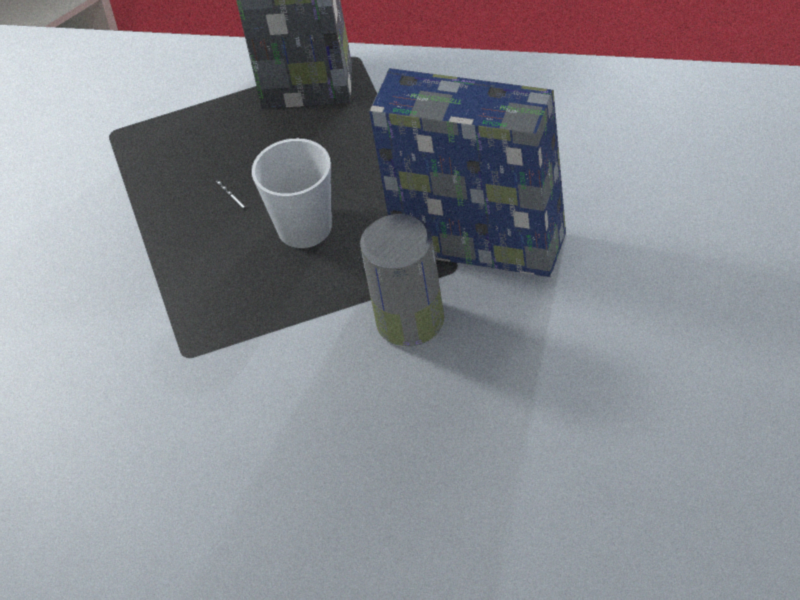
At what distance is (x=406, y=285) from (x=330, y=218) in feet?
0.645

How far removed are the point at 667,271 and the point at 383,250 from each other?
0.958 feet

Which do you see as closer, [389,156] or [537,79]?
[389,156]

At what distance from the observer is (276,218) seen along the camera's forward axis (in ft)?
6.819

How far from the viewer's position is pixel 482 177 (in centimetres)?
196.4

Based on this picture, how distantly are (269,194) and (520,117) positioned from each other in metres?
0.276

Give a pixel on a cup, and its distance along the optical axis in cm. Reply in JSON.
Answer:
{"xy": [296, 190], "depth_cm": 212.4}

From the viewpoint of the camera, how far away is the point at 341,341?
2.025 meters

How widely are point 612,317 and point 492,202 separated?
15.9cm

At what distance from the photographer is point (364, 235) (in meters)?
1.945

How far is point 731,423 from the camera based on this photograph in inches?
75.09

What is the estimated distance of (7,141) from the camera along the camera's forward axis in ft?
7.420

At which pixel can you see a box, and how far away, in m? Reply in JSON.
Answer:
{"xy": [473, 167], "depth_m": 1.957}

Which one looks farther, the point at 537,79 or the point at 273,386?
the point at 537,79

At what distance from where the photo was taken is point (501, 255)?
6.698ft

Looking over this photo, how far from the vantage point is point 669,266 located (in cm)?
203.7

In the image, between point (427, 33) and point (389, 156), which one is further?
point (427, 33)

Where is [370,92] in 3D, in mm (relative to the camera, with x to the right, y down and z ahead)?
(-31, -220, 2244)

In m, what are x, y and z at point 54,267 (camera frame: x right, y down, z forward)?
(-0.349, -0.033, 2.133)
